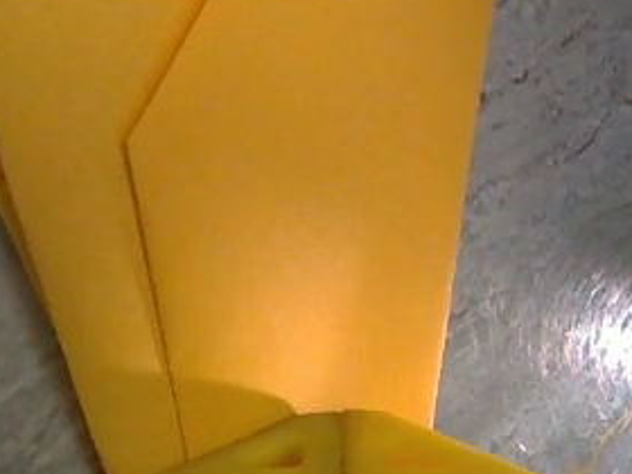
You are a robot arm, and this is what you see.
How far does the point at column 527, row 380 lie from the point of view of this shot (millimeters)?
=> 127 millimeters
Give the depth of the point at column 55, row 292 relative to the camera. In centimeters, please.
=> 6.8 centimeters
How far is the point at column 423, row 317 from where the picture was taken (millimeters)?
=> 102 millimeters
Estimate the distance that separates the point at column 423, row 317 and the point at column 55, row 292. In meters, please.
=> 0.047 meters
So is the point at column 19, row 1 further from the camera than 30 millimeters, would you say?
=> yes
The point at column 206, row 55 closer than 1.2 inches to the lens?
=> no
